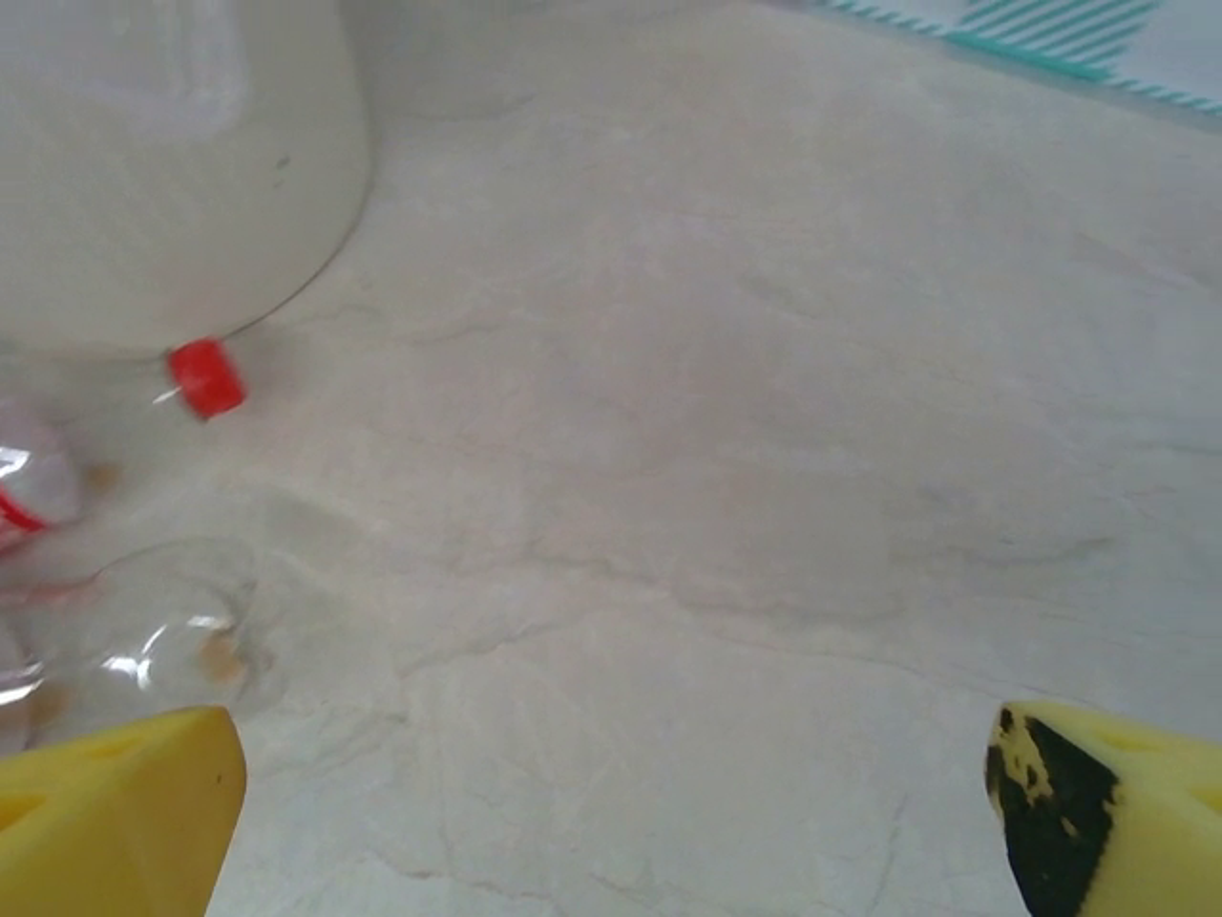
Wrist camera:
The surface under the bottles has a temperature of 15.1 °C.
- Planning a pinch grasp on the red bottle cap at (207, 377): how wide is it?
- Best guess: 22 mm.
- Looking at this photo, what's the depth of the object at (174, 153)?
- Roughly 250 mm.
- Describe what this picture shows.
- Two yellow gripper fingers reach over a pale, veined surface with clear bottles on the left, one with a red cap, a large whitish object at the top left and a teal-and-white striped item at the top right.
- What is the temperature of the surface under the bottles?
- 15.1 °C
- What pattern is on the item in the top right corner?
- Teal and white stripes
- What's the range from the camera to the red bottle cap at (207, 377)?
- 292 mm, roughly.
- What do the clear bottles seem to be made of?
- Clear plastic
